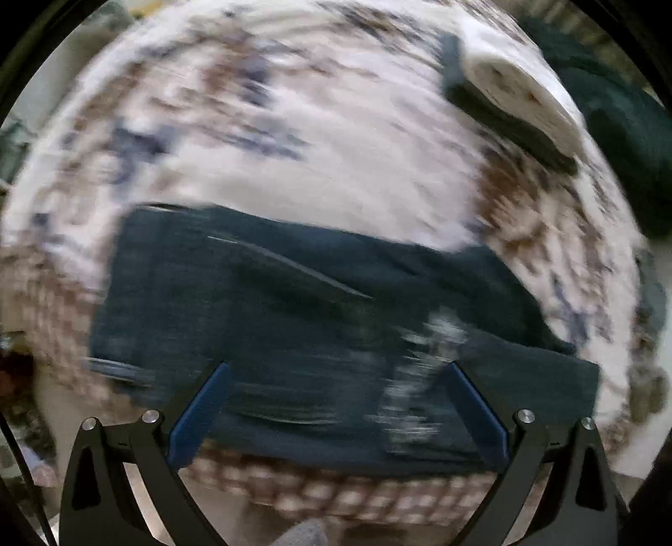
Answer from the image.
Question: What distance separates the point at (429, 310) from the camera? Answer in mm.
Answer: 189 mm.

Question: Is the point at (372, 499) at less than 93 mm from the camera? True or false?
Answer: False.

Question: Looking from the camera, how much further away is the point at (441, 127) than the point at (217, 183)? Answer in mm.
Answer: 39 mm.

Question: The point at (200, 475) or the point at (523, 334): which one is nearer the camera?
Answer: The point at (200, 475).

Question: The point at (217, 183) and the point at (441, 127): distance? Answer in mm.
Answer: 229 mm.

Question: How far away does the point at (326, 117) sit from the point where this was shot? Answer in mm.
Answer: 206 mm.

